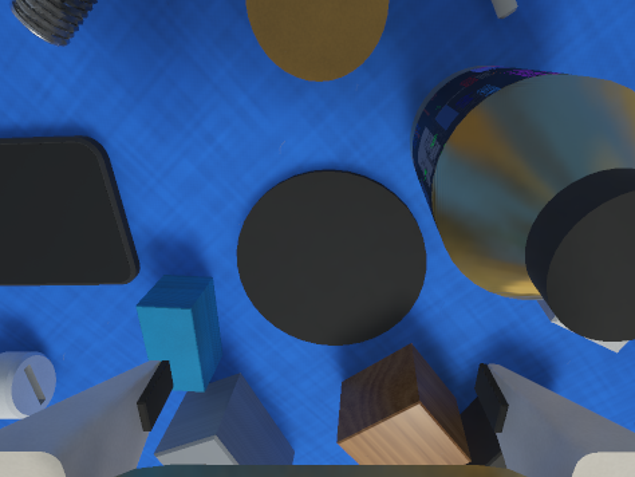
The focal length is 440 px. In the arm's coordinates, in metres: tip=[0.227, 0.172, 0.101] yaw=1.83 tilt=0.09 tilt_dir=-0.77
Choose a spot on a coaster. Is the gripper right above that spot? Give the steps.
Coaster: pixel (331, 257)
Going straight down, the gripper lands at: (341, 262)
Offset right in the image ≈ -0.005 m
Offset up in the image ≈ 0.001 m
Image right, in the arm's axes = (cos(yaw), sin(yaw)) = (cos(1.83), sin(1.83)) = (-0.256, 0.967)
Image up, in the arm's axes = (-sin(yaw), cos(yaw)) = (-0.967, -0.256)
Move = offset right × image right + offset up × image up = -0.005 × (-0.256, 0.967) + 0.001 × (-0.967, -0.256) = (0.000, -0.005) m
Target = tip + move = (0.227, 0.172) + (0.000, -0.005) = (0.227, 0.167) m
Length of the move = √(0.000² + (-0.005)²) = 0.005 m
Lined up (within 0.02 m)? 0.005 < 0.02, so yes
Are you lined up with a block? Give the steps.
Block: pixel (401, 414)
Going straight down, the gripper lands at: (341, 262)
Offset right in the image ≈ 0.033 m
Offset up in the image ≈ -0.057 m
Image right, in the arm's axes = (cos(yaw), sin(yaw)) = (cos(1.83), sin(1.83)) = (-0.256, 0.967)
Image up, in the arm's axes = (-sin(yaw), cos(yaw)) = (-0.967, -0.256)
Move = offset right × image right + offset up × image up = 0.033 × (-0.256, 0.967) + (-0.057) × (-0.967, -0.256) = (0.047, 0.047) m
Target = tip + move = (0.227, 0.172) + (0.047, 0.047) = (0.274, 0.219) m
Length of the move = √(0.047² + 0.047²) = 0.066 m
Lined up (within 0.02 m)? 0.066 ≥ 0.02, so no
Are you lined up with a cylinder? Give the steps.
Cylinder: pixel (318, 24)
Going straight down, the gripper lands at: (341, 262)
Offset right in the image ≈ -0.008 m
Offset up in the image ≈ 0.099 m
Image right, in the arm's axes = (cos(yaw), sin(yaw)) = (cos(1.83), sin(1.83)) = (-0.256, 0.967)
Image up, in the arm's axes = (-sin(yaw), cos(yaw)) = (-0.967, -0.256)
Move = offset right × image right + offset up × image up = -0.008 × (-0.256, 0.967) + 0.099 × (-0.967, -0.256) = (-0.094, -0.033) m
Target = tip + move = (0.227, 0.172) + (-0.094, -0.033) = (0.133, 0.139) m
Length of the move = √((-0.094)² + (-0.033)²) = 0.100 m
Lined up (within 0.02 m)? 0.100 ≥ 0.02, so no
